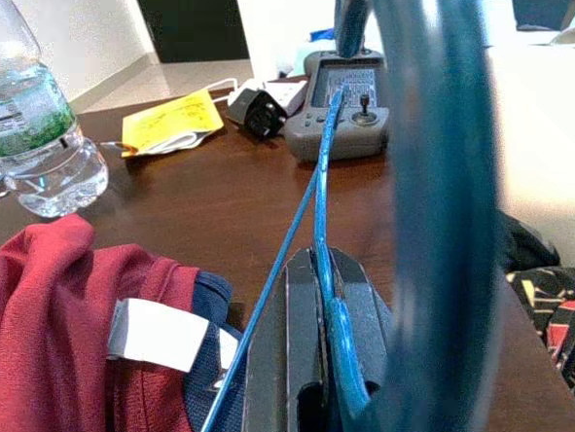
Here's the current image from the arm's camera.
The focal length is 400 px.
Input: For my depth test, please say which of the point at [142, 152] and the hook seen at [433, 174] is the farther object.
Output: I'd go with the point at [142, 152].
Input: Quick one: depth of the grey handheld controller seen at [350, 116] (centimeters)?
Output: 36.6 cm from the camera.
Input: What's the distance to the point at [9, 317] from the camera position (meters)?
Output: The camera is 0.135 m from the point at [9, 317].
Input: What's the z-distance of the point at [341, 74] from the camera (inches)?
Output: It's about 18.0 in away.
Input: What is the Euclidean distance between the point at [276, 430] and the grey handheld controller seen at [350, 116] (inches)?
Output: Looks like 13.3 in.
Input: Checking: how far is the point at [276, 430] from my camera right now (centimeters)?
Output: About 5.8 cm from the camera.
